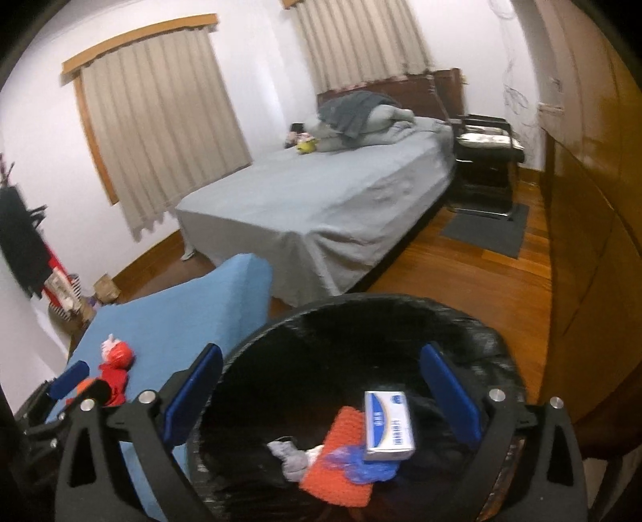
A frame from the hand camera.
Which one is more distant from the lens: the grey sock at (x=291, y=457) or point (x=403, y=235)?
[a] the grey sock at (x=291, y=457) [b] point (x=403, y=235)
b
If you measured from the camera, would the blue plastic scrap at (x=361, y=465) or point (x=133, y=250) be closer?
[a] the blue plastic scrap at (x=361, y=465) [b] point (x=133, y=250)
a
What's the z-distance of the black-lined trash bin at (x=361, y=317) from the camera?
[a] 44.4 centimetres [b] 63.3 centimetres [c] 21.9 centimetres [d] 31.2 centimetres
d
Find the depth of point (x=458, y=349).
[a] 10.8 centimetres [b] 22.1 centimetres
b
How far away from the viewer does point (x=238, y=210) sit?
[a] 191.6 centimetres [b] 102.6 centimetres
b
